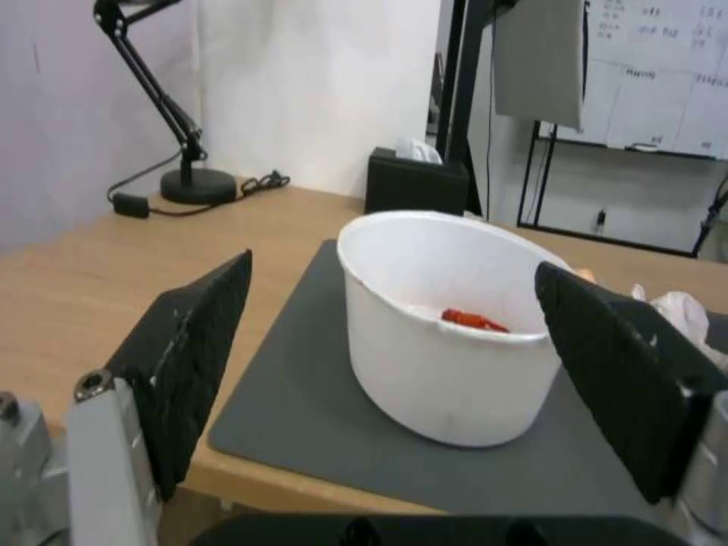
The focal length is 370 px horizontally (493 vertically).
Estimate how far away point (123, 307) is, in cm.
41.5
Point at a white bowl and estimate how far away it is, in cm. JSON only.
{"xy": [463, 385], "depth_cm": 27.4}
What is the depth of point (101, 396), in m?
0.071
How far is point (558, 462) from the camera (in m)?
0.300
